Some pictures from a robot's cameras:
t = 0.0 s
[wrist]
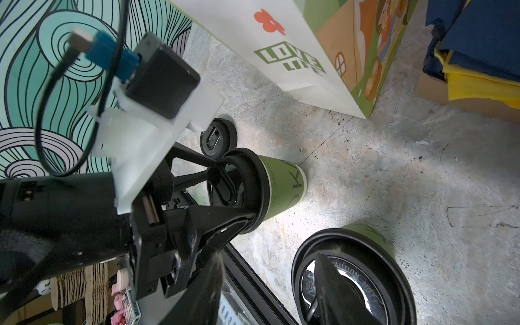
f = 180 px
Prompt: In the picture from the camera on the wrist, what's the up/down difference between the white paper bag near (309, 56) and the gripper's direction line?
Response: Up: 9.0 cm

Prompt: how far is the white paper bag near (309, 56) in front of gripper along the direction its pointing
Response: Roughly 8.8 cm

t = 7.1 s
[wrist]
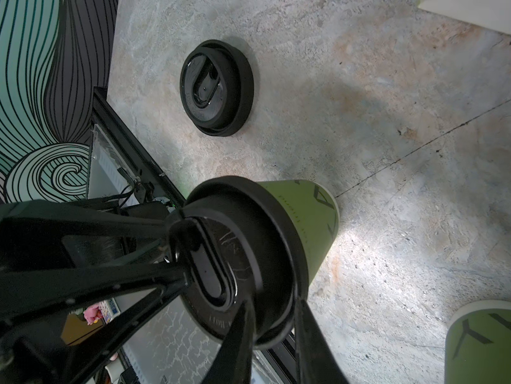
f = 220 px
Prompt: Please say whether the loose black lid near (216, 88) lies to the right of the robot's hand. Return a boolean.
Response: False

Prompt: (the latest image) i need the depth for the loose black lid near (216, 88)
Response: Roughly 21.3 cm

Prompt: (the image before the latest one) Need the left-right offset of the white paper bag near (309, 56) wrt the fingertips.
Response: Right: 3.3 cm

